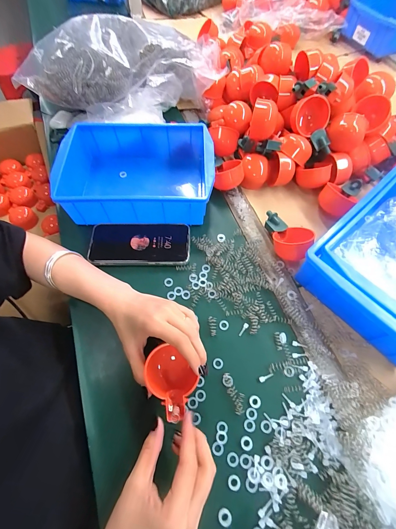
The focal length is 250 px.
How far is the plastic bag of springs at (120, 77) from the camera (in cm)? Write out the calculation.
Endpoints: (12, 80), (226, 68)
Real size ≈ 41.4 cm
Apparent size = sqrt((226 - 12)^2 + (80 - 68)^2) = 214 px
Distance from the camera = focal length * real size / apparent size = 250 * 41.4 / 214 = 48.4 cm
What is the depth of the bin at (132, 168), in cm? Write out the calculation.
Endpoints: (49, 176), (215, 176)
Real size ≈ 29.7 cm
Apparent size = 215 - 49 = 166 px
Distance from the camera = focal length * real size / apparent size = 250 * 29.7 / 166 = 44.7 cm
